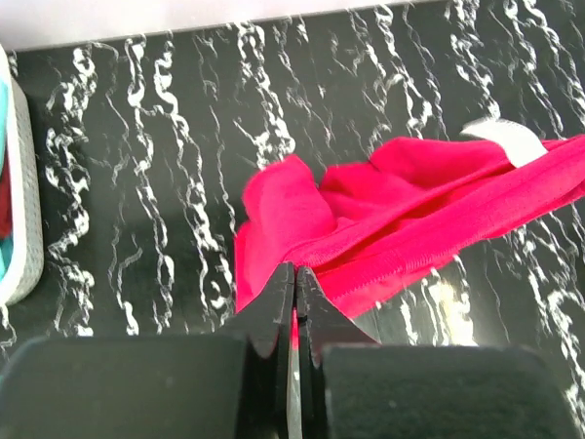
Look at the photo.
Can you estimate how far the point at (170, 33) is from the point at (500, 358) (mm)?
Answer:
roughly 629 millimetres
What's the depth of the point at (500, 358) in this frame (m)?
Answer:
roughly 0.032 metres
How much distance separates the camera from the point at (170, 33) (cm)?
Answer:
roughly 55.8 centimetres
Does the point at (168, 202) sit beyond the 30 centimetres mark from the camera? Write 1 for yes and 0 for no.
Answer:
1
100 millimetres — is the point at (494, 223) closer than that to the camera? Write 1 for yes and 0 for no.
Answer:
0
